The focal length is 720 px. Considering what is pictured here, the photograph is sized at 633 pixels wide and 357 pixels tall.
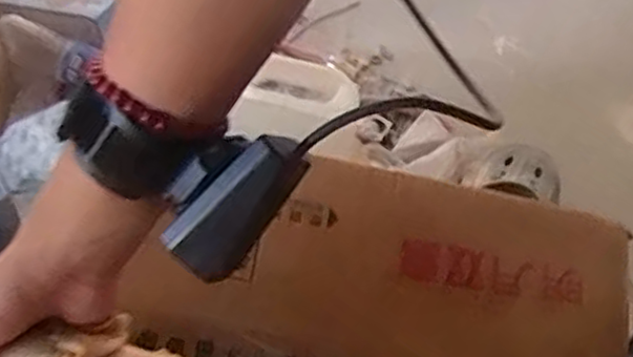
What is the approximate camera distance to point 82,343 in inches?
13.54

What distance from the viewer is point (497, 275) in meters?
0.513

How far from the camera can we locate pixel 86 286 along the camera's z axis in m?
0.347

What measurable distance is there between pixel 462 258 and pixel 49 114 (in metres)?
0.600

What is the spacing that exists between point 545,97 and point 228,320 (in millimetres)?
790

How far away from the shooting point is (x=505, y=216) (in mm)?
532

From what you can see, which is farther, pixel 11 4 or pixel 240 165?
pixel 11 4

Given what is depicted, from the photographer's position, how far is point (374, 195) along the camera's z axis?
515 millimetres

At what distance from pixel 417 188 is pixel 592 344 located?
0.542ft

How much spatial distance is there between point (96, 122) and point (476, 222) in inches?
12.29

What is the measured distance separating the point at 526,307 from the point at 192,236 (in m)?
0.294

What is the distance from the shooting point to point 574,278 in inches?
20.48

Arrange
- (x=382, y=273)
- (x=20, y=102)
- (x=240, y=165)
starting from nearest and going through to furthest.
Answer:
(x=240, y=165) < (x=382, y=273) < (x=20, y=102)

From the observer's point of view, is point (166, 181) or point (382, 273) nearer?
point (166, 181)

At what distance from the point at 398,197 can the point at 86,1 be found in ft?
2.366

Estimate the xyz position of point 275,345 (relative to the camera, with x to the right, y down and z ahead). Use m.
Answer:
(-0.026, 0.109, 0.468)

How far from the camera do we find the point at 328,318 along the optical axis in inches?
19.09

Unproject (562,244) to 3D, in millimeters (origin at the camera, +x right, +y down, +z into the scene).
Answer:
(182, 49, 530)

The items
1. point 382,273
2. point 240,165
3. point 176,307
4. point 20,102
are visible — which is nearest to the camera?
point 240,165

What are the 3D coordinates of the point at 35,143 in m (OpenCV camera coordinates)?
(-0.328, -0.040, 0.858)

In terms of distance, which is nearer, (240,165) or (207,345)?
(240,165)

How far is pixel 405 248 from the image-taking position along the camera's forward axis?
51.3 centimetres

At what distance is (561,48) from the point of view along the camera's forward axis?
120.7 centimetres
